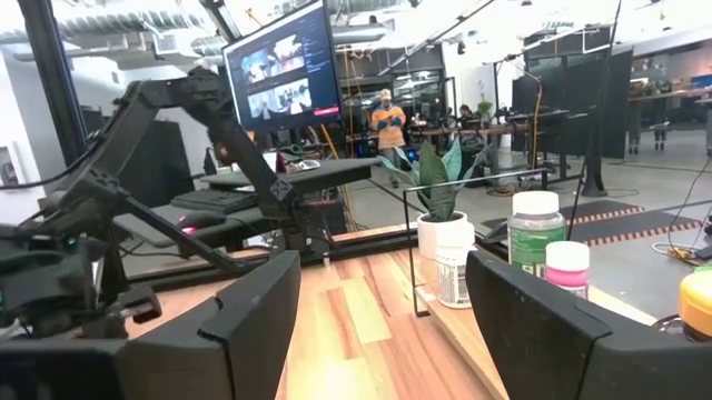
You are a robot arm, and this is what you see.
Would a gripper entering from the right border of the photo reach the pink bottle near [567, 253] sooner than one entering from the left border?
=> yes
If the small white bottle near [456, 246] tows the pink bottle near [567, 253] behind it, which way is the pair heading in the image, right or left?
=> left
